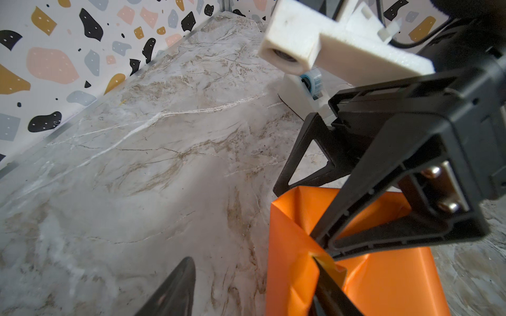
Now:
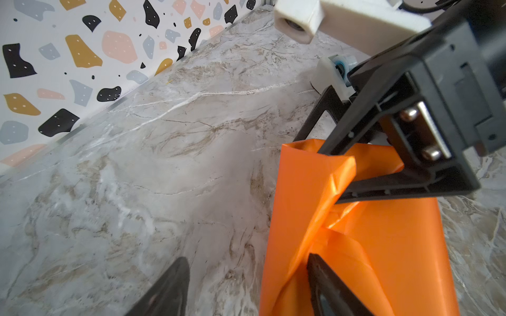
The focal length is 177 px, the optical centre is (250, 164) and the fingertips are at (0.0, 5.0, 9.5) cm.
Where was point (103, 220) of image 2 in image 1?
[48, 290]
